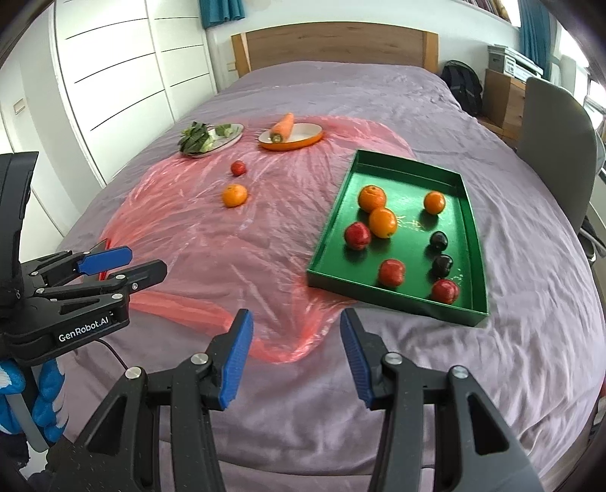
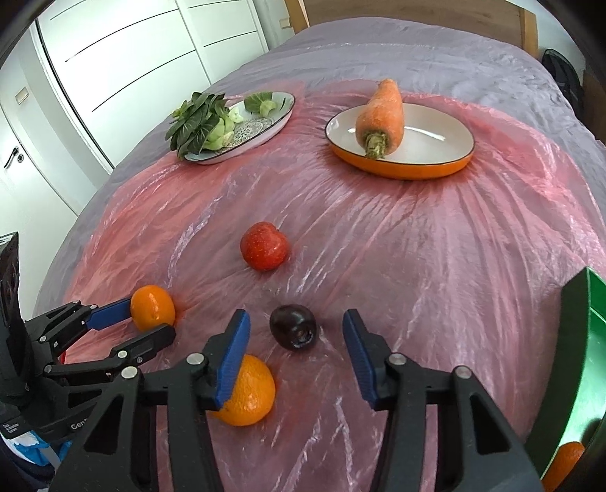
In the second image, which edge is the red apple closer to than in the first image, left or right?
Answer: left
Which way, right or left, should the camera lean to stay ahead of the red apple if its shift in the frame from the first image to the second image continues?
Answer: left
